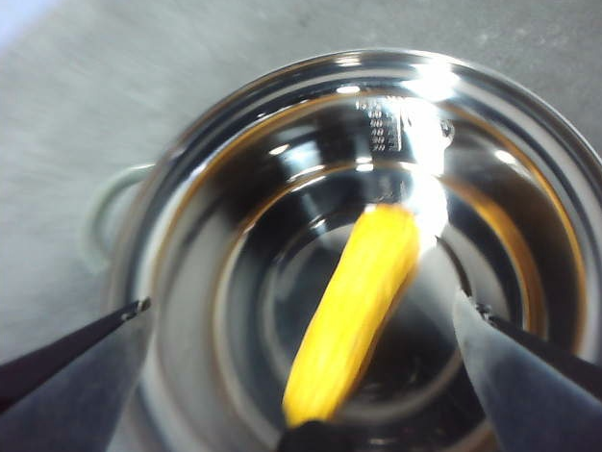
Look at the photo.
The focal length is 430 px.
**Question:** Would you say the spot at [188, 114] sits under 7 in away from the camera?
**Answer:** no

**Question:** is the spot at [102, 82] more distant from the lens than the spot at [528, 317]
**Answer:** yes

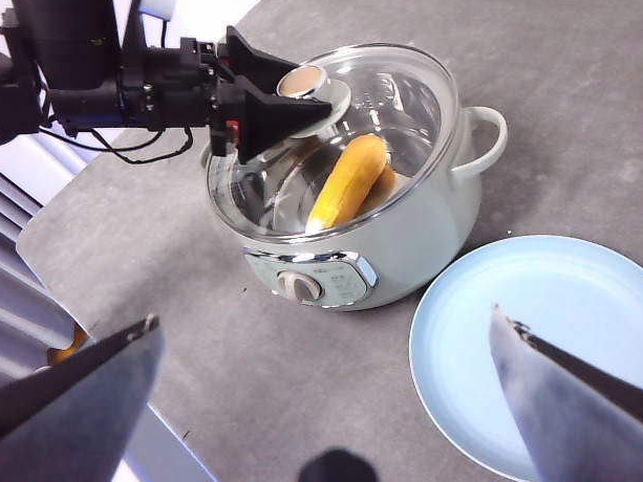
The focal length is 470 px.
**Question:** Would you say the spot at [410, 264] sits under 8.7 in away from the camera?
**Answer:** no

**Question:** is the spot at [165, 194] more distant from the lens than the spot at [217, 14]
**Answer:** no

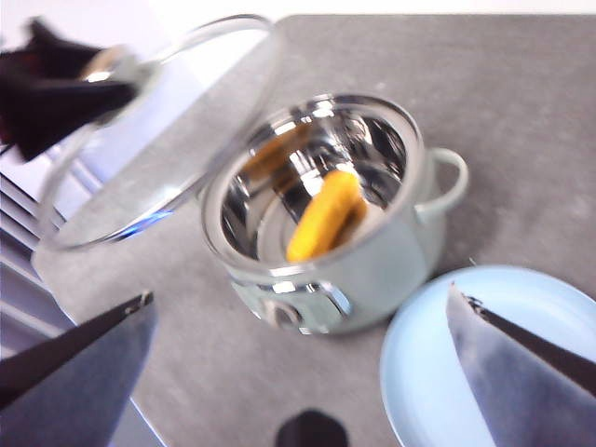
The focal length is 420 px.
**Question:** Would you say the spot at [530, 132] sits under 38 in away from the camera?
**Answer:** yes

**Question:** is the spot at [525, 374] more distant from the lens than the spot at [3, 92]
**Answer:** no

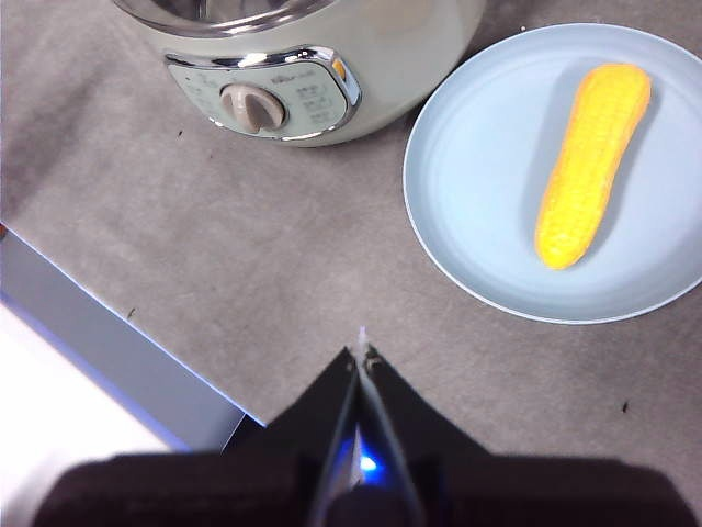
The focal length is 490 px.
**Question:** Would you say the spot at [426, 413] sits under 1.5 in away from the camera?
**Answer:** no

**Question:** is the spot at [131, 183] more distant from the lens than the spot at [418, 76]
**Answer:** yes

